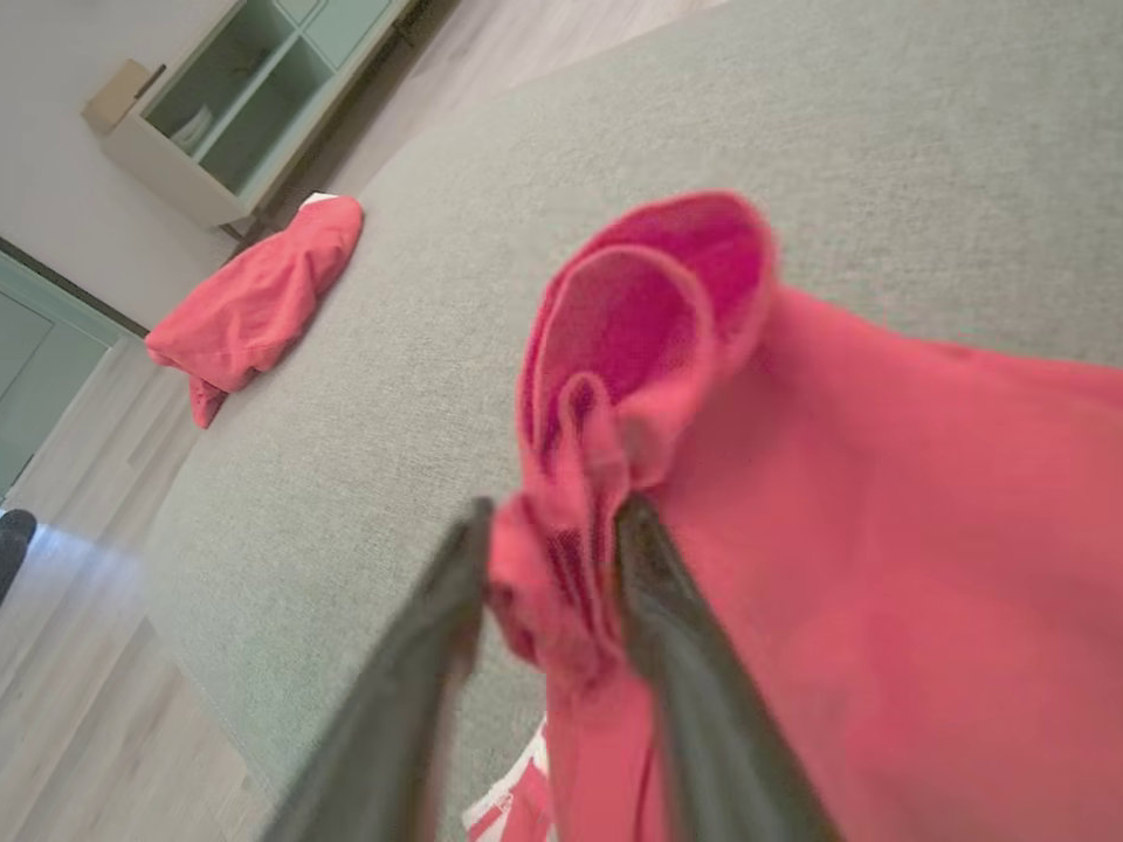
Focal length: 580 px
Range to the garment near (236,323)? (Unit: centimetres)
40.5 centimetres
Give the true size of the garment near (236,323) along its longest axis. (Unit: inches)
7.2 inches
